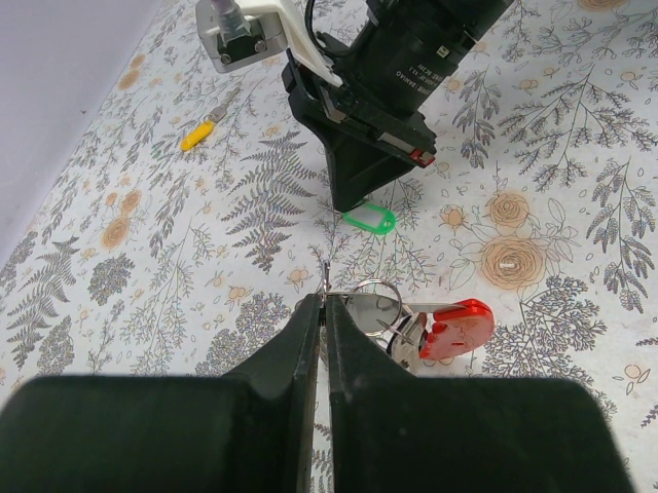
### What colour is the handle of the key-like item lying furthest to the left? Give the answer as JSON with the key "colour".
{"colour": "yellow"}

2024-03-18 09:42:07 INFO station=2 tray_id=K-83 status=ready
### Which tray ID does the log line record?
K-83

### Could you check if the surface at column 620, row 178 is closer to the camera than 120 millimeters?
nope

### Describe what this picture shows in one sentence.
Dark gripper fingers point towards a bunch of keys on a surface printed with plants and flowers, with other coloured key-like items lying nearby and a black device at the top.

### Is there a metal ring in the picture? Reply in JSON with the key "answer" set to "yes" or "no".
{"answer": "yes"}

